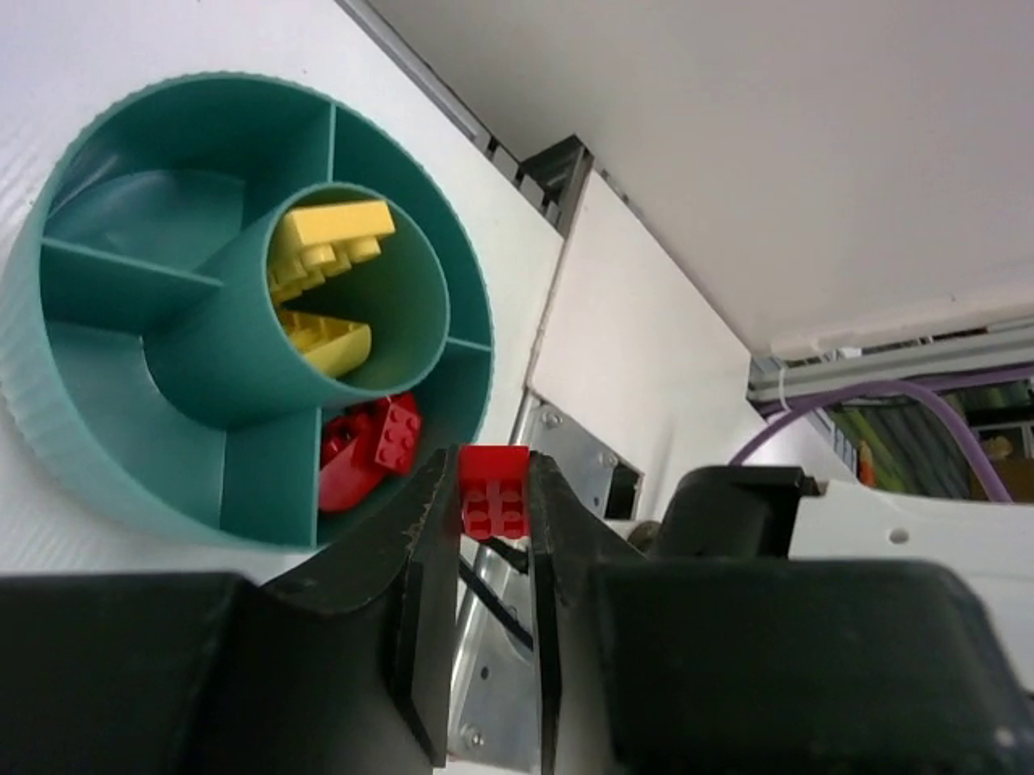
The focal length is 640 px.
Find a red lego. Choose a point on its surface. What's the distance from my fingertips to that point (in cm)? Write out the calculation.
Where the fingertips would meet: pixel (494, 467), depth ≈ 14.9 cm
Red lego: pixel (493, 472), depth ≈ 13.8 cm
Forward = object depth − fingertip depth = 13.8 − 14.9 = -1.1 cm
Right of the fingertips ≈ 0.0 cm
Down from the fingertips ≈ 0.0 cm
Straight-line distance = √(forward² + right² + down²) = √((-1.1)² + 0.0² + 0.0²) = 1.1 cm
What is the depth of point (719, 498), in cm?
27.7
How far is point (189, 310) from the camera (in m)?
0.190
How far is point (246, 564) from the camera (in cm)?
25.8
